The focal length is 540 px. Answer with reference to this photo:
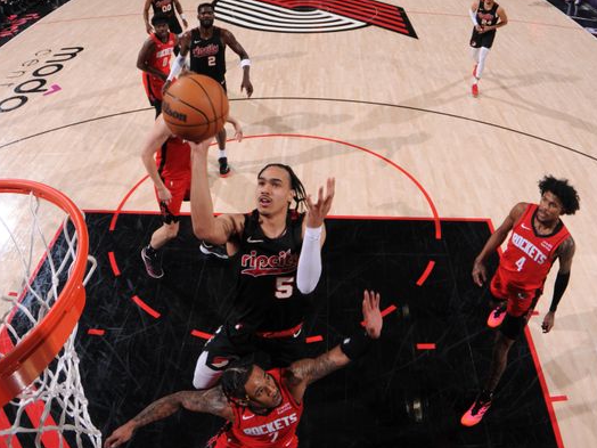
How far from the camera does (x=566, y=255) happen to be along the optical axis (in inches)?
142

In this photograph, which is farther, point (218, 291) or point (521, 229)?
point (218, 291)

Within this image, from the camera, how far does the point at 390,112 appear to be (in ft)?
26.5

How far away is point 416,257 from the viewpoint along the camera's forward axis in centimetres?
531

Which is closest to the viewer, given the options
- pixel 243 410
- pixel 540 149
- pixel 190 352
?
pixel 243 410

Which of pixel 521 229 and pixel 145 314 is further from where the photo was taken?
pixel 145 314

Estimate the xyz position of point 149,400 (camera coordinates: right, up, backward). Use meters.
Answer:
(-1.10, -1.31, -4.05)

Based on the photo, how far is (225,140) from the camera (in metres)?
6.35

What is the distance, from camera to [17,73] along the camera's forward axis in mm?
9521

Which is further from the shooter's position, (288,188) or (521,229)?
(521,229)

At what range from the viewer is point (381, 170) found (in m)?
6.68

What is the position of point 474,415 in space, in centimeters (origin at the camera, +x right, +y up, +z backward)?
(125, -136, -387)

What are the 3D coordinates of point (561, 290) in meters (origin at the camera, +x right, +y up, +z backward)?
(1.83, -0.46, -3.78)

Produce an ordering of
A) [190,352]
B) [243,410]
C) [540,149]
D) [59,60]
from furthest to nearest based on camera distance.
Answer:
[59,60] > [540,149] > [190,352] > [243,410]

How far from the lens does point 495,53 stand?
10381mm

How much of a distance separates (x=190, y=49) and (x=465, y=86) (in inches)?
197

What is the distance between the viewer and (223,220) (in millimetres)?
3058

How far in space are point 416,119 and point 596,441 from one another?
5079 mm

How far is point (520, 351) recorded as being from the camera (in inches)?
175

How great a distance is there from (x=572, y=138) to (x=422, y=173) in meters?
2.47

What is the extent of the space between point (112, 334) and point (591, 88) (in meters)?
8.47

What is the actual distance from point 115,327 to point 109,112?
176 inches

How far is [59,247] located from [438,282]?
3.73 m
